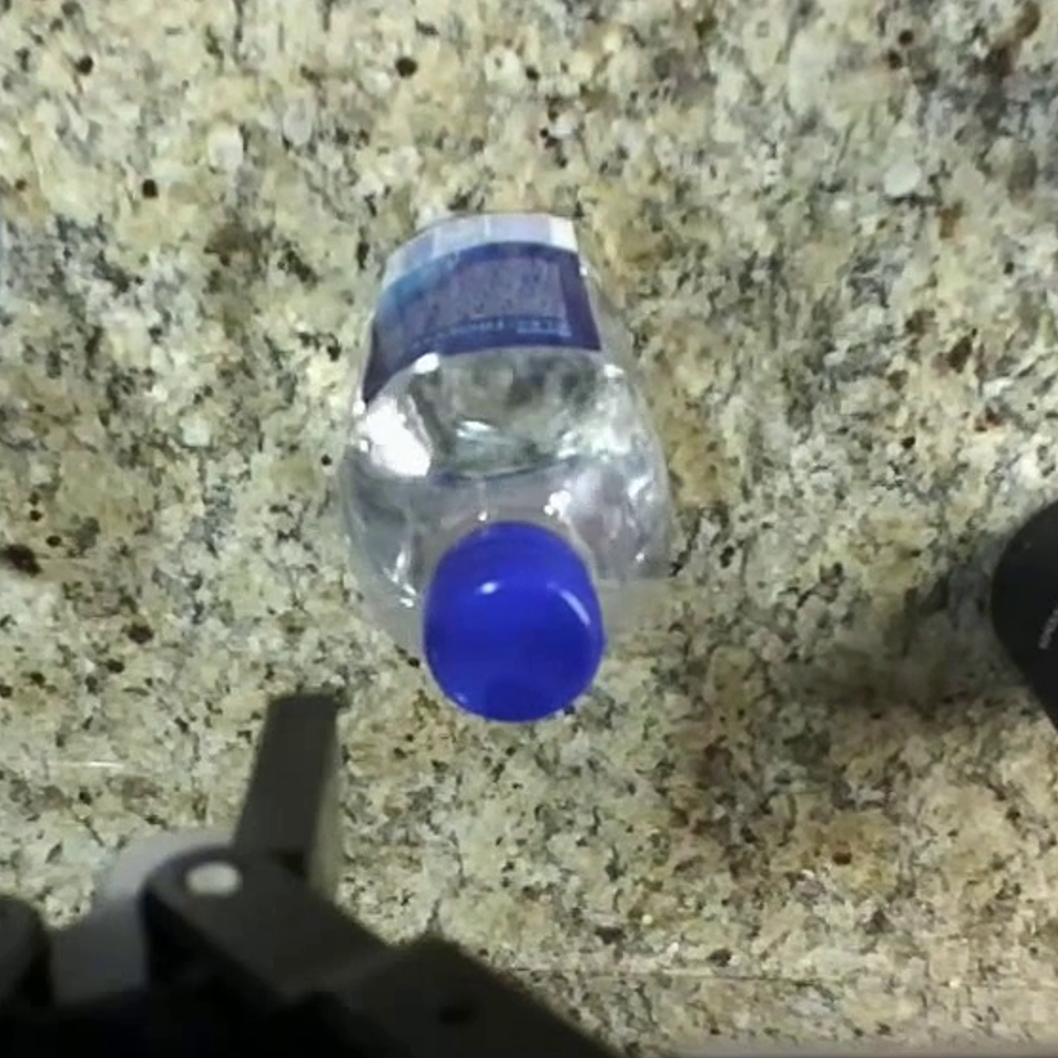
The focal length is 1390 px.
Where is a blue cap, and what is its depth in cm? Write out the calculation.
Pixel: (510, 604)
Edges: (492, 525), (528, 721)
Size in pixels = sqrt((528 - 492)^2 + (721 - 525)^2) = 199 px
Actual size ≈ 3.4 cm
Depth = focal length * actual size / size in pixels = 1390 * 3.4 / 199 = 23.7 cm
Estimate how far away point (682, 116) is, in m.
0.361
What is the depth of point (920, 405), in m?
0.398
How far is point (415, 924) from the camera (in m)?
0.489
